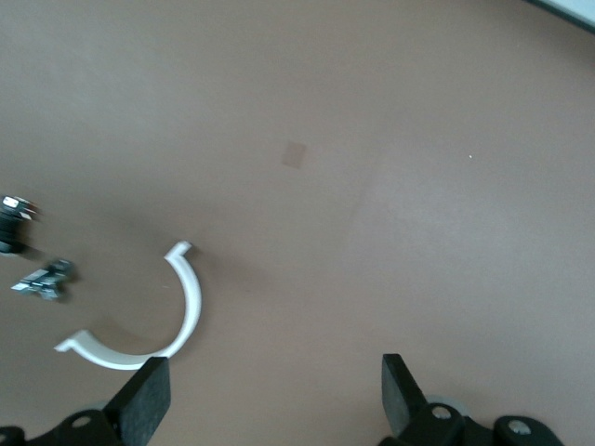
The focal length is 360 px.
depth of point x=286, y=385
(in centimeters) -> 45 cm
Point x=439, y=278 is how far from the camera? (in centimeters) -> 45 cm
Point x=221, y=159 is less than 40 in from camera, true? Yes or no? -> yes
